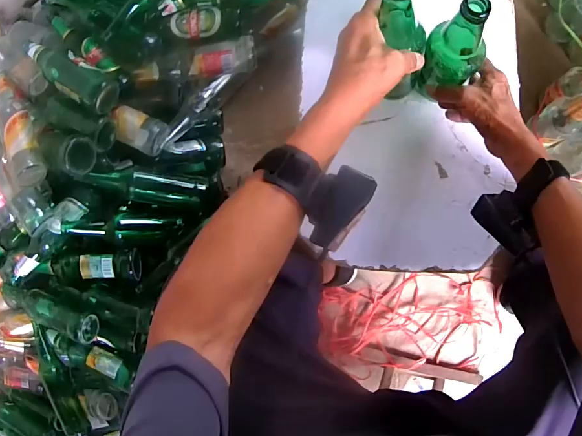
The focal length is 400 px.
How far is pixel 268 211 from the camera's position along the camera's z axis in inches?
11.98

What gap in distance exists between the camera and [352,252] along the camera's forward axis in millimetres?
563

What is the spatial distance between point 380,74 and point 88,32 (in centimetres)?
60.5

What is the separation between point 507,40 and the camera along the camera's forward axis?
483mm

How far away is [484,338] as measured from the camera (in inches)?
28.87

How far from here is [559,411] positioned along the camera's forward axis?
0.301 m

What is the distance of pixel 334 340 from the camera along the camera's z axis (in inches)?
31.03

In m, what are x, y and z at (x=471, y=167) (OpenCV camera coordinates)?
(0.255, -0.069, 0.522)

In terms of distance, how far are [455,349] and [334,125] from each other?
0.637 m

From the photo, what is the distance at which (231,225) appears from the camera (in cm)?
29.2

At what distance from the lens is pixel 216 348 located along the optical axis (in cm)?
28.3

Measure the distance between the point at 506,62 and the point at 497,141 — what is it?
0.217 m

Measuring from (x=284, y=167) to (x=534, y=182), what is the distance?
8.88 inches

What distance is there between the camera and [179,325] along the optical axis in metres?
0.272

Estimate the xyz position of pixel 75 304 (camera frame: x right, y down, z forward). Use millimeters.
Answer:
(-417, 177, 680)

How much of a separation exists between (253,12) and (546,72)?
0.646m

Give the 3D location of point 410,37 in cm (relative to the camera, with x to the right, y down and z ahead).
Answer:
(11.9, -18.1, 36.0)
